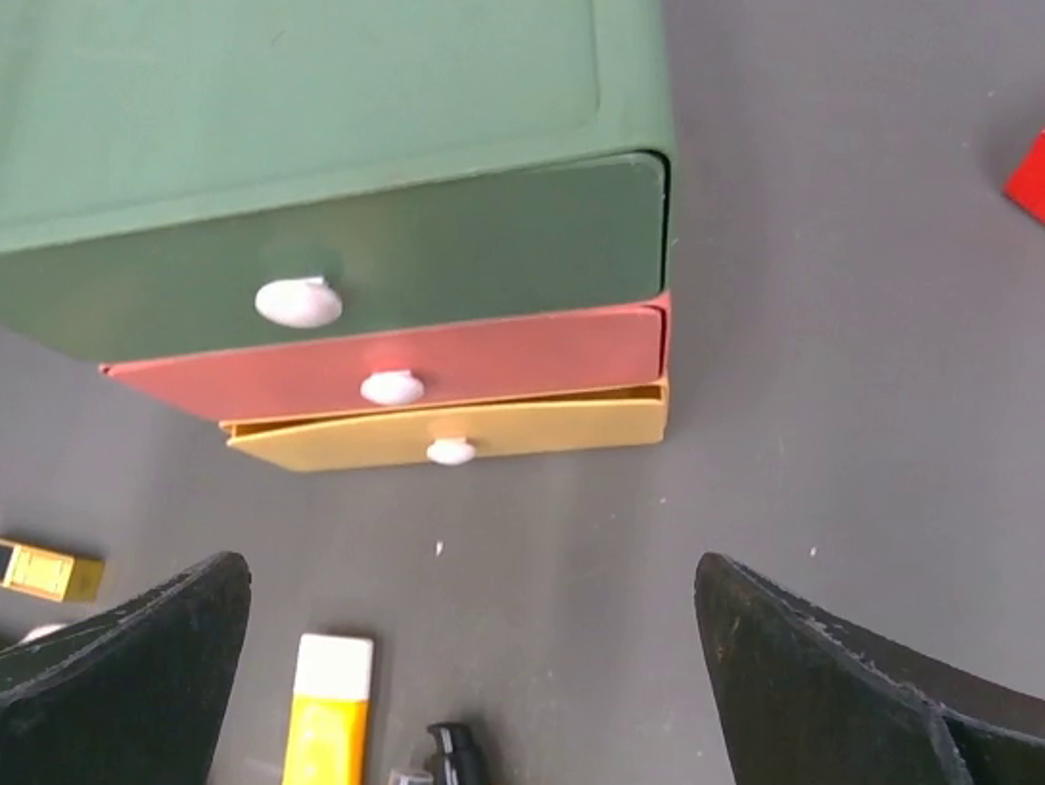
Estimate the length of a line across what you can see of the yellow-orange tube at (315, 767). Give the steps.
Physical size ≈ 3.6 cm
Edges: (283, 763), (361, 774)
Size in the image = √((361 − 283)² + (774 − 763)²) = 79 px
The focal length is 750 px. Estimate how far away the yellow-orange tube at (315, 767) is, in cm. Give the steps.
Depth = focal length × physical size ÷ size in the image = 750 × 3.6 ÷ 79 = 34.2 cm
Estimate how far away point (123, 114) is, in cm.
17.9
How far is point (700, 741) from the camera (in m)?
0.32
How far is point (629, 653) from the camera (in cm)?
33.4
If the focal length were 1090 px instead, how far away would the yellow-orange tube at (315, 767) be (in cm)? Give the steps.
Depth = focal length × physical size ÷ size in the image = 1090 × 3.6 ÷ 79 = 49.7 cm
